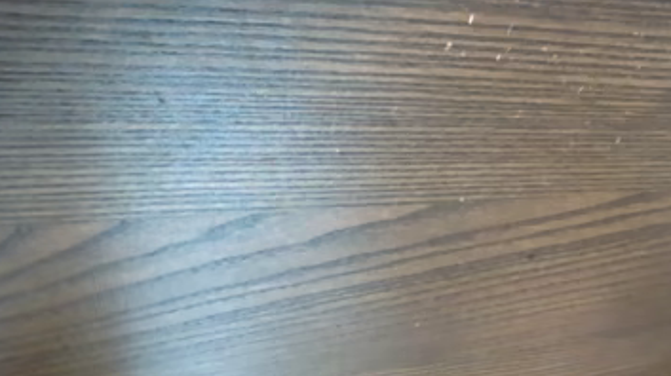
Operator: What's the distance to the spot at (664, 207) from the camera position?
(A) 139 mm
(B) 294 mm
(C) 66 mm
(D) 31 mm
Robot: B
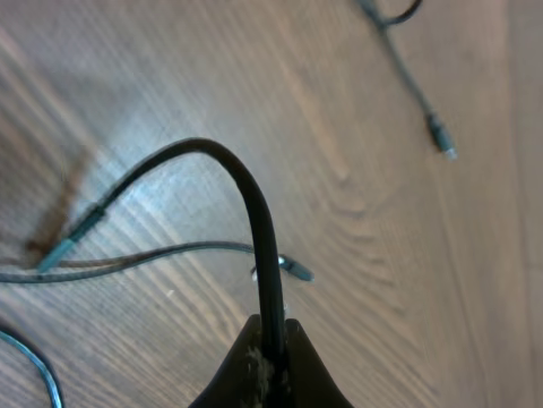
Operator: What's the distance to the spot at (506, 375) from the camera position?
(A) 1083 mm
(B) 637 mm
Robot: B
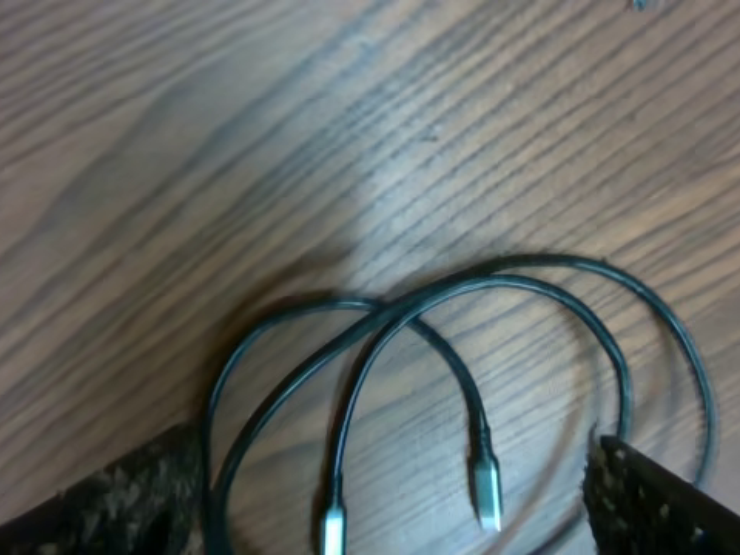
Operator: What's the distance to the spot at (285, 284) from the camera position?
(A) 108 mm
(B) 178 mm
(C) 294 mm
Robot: B
